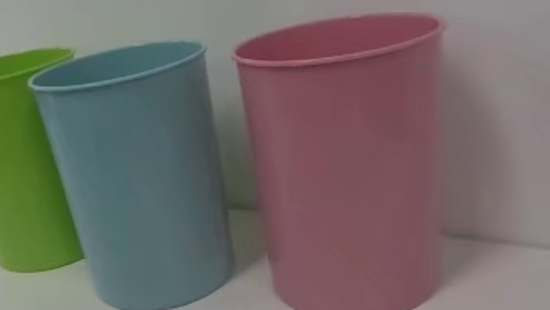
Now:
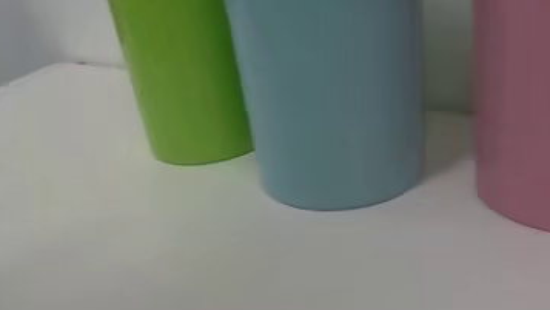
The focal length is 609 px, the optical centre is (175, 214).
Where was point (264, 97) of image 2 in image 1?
[86, 216]
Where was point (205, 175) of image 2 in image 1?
[44, 281]
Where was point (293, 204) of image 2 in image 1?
[121, 307]
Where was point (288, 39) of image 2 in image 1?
[101, 168]
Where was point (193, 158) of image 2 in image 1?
[33, 265]
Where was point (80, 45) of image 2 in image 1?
out of view
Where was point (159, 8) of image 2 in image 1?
out of view
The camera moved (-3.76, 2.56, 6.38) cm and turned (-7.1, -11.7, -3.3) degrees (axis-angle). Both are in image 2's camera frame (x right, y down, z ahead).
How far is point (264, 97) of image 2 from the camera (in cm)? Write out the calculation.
In image 1: (86, 216)
Lens distortion: small
Corrected for the turn = (86, 216) rotated by (7.1, 11.7, 3.3) degrees = (213, 139)
Disparity in x = 213 - 264 = -51 px
Pixels from centre = 213 - 175 = 38 px
Depth = (focal length × move right - pixels from centre × move ahead) / disparity = (609 × (-3.76) - 38 × 6.38) / (-51) = (-2289.84 - 242.44) / (-51) = -2532.28 / (-51) = 49.7 cm
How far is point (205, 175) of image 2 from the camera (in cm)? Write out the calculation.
In image 1: (44, 281)
Lens distortion: small
Corrected for the turn = (44, 281) rotated by (7.1, 11.7, 3.3) degrees = (169, 200)
Disparity in x = 169 - 205 = -36 px
Pixels from centre = 169 - 175 = -6 px
Depth = (focal length × move right - pixels from centre × move ahead) / disparity = (609 × (-3.76) - (-6) × 6.38) / (-36) = (-2289.84 - (-38.28)) / (-36) = -2251.56 / (-36) = 62.5 cm
